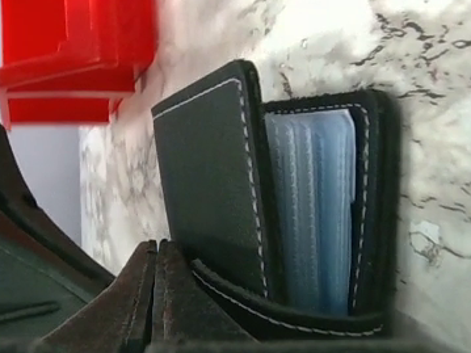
Is the gap between the fingertips and the card holder near <280, 189> smaller than 34 mm? (Y/N) Answer: N
